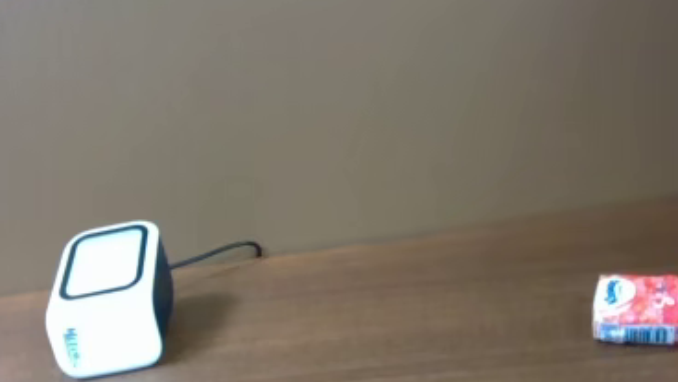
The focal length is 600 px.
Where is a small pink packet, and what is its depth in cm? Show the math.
Position in the image: (653, 310)
Edges: (657, 275), (657, 344)
Size in pixels = 344 - 275 = 69 px
Actual size ~ 4.8 cm
Depth = focal length * actual size / size in pixels = 600 * 4.8 / 69 = 41.7 cm
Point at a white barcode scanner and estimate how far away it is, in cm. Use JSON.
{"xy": [109, 310], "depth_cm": 46.9}
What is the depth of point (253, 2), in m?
0.54
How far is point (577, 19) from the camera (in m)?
0.54
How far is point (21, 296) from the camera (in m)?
0.68
